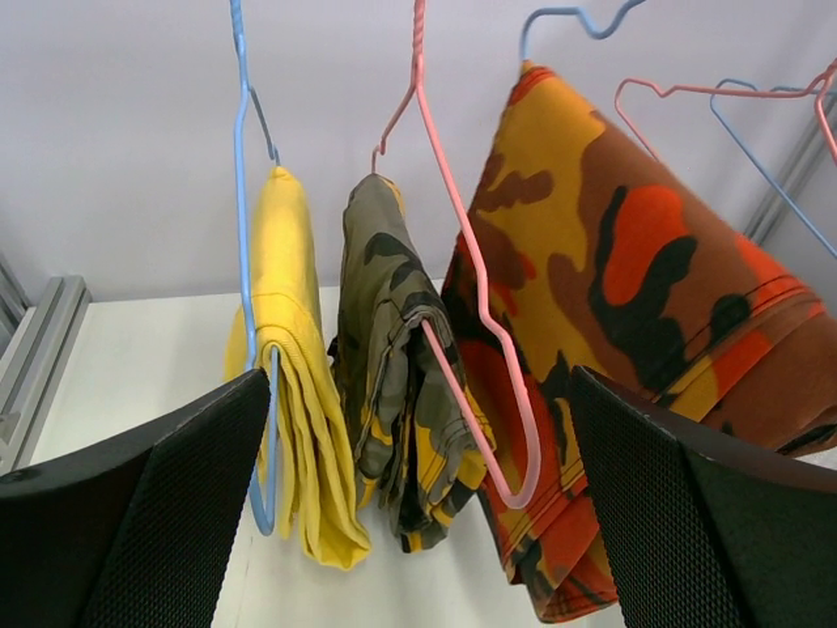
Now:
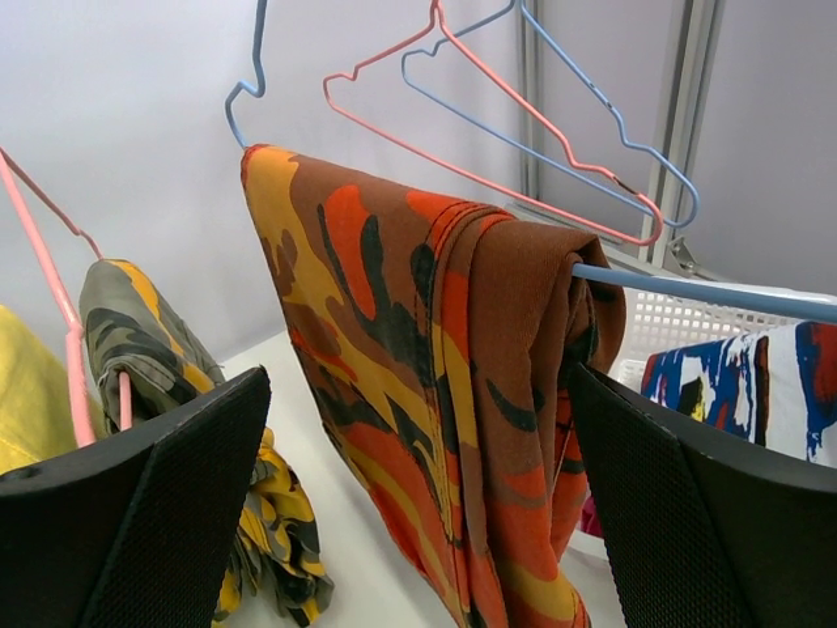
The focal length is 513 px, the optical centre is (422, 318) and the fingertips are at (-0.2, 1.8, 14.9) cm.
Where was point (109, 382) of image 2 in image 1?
[413, 323]
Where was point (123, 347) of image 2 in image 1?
[427, 296]
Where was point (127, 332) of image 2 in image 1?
[423, 278]
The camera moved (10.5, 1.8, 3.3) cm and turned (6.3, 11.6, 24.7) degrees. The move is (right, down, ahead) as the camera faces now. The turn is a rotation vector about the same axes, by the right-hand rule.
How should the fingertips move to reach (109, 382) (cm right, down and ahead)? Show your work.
Same point in image 1: (413, 323)
Lens distortion: small
Without the rotation = (413, 323) rotated by (-6.3, -11.6, -24.7) degrees = (325, 405)
Shift in x = 325 − 109 = 216 px
Pixels from centre = 325 − 422 = -97 px
Depth = (focal length × move right − pixels from centre × move ahead) ÷ shift = (513 × 10.5 − (-97) × 3.3) ÷ 216 = (5386.5 − (-320.1)) ÷ 216 = 5706.6 ÷ 216 = 26.4 cm
Right of the camera ≈ -16.4 cm
Down from the camera ≈ 3.4 cm
Offset = (right, down, depth) − fingertips = (-16.4, 3.4, 26.4) − (-0.2, 1.8, 14.9) = (-16.2, 1.6, 11.5) cm
Is that point where the fingertips would close? no
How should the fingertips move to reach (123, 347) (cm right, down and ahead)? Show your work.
Same point in image 1: (427, 296)
Lens distortion: small
Without the rotation = (427, 296) rotated by (-6.3, -11.6, -24.7) degrees = (327, 373)
Shift in x = 327 − 123 = 204 px
Pixels from centre = 327 − 422 = -95 px
Depth = (focal length × move right − pixels from centre × move ahead) ÷ shift = (513 × 10.5 − (-95) × 3.3) ÷ 204 = (5386.5 − (-313.5)) ÷ 204 = 5700 ÷ 204 = 27.9 cm
Right of the camera ≈ -16.5 cm
Down from the camera ≈ 1.6 cm
Offset = (right, down, depth) − fingertips = (-16.5, 1.6, 27.9) − (-0.2, 1.8, 14.9) = (-16.3, -0.2, 13.0) cm
Is that point where the fingertips would close? no
